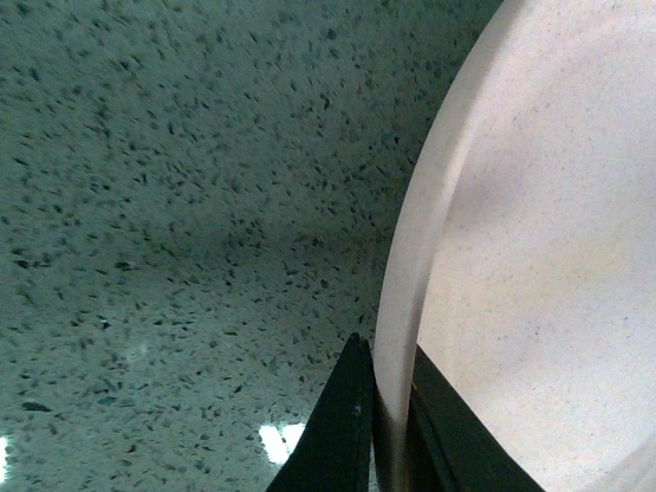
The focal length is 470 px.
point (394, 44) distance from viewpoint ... 13.3 centimeters
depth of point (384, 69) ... 13.3 centimeters
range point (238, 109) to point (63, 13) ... 4.4 centimeters
